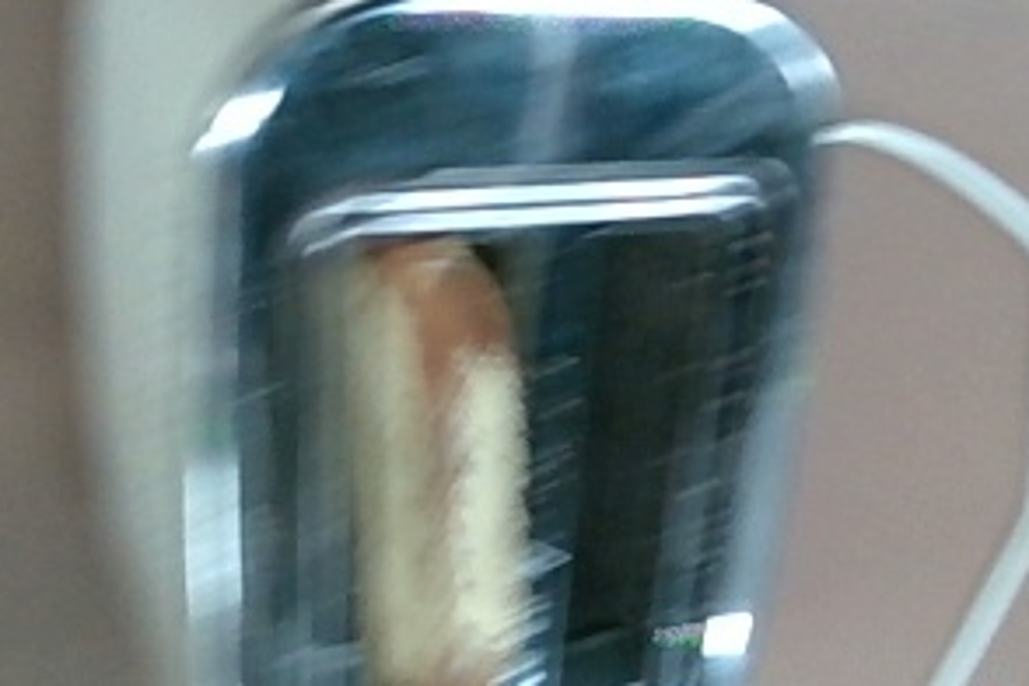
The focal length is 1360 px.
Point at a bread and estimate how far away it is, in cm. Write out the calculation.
Pixel: (428, 470)
Edge pixels: (354, 489), (522, 481)
Span in the image = √((522 − 354)² + (489 − 481)²) = 168 px
True span ≈ 3.9 cm
Distance from the camera = focal length × true span / span in the image = 1360 × 3.9 / 168 = 31.6 cm
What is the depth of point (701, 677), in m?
0.382
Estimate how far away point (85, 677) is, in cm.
49.2
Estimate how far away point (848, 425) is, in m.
0.614
